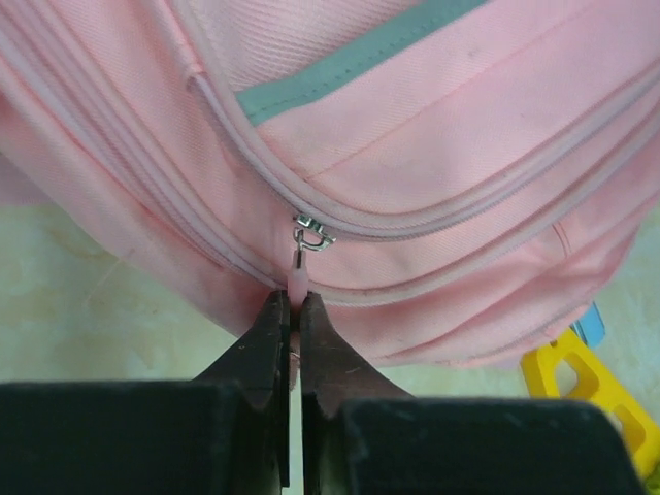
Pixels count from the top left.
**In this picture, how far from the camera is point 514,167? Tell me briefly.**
The depth is 143 mm.

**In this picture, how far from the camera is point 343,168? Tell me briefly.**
126 mm from the camera.

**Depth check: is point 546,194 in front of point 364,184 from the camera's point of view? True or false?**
False.

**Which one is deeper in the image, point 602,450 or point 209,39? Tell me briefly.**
The farther one is point 209,39.

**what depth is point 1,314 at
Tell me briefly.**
Roughly 190 mm.

